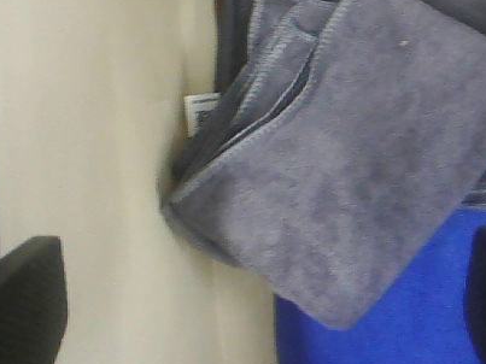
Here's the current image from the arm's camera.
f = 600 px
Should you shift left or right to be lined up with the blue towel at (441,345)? My answer: right.
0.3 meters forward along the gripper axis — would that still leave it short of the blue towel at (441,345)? no
